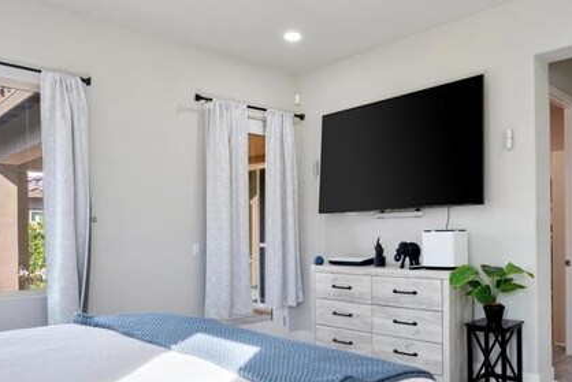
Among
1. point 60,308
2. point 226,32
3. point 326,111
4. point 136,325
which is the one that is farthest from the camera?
point 326,111

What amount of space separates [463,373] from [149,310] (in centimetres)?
244

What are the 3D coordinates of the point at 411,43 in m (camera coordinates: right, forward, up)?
(1.06, 4.29, 1.24)

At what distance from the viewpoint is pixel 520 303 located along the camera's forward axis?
11.3 ft

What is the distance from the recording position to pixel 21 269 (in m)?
3.56

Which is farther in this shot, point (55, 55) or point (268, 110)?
point (268, 110)

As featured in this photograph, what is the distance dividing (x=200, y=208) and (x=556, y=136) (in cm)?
352

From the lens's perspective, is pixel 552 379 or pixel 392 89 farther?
pixel 392 89

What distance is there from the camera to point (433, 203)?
12.6 feet

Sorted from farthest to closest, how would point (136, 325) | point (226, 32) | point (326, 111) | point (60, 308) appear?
point (326, 111), point (226, 32), point (60, 308), point (136, 325)

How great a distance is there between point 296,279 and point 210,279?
96 centimetres

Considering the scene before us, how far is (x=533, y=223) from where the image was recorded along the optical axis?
340cm

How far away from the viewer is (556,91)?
13.6ft

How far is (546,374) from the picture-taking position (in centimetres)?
340

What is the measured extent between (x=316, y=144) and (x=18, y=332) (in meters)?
3.27

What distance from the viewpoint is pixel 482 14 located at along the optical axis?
12.5ft

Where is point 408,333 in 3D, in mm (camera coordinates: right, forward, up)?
(897, 3558, -1040)

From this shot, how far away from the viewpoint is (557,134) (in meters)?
4.87

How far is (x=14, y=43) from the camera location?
355 centimetres

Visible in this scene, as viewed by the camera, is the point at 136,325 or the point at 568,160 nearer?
the point at 136,325

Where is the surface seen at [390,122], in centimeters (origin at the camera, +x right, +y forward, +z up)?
(89, 423, 57)

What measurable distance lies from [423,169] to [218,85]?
6.46ft

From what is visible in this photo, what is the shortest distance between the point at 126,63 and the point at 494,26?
2816 millimetres
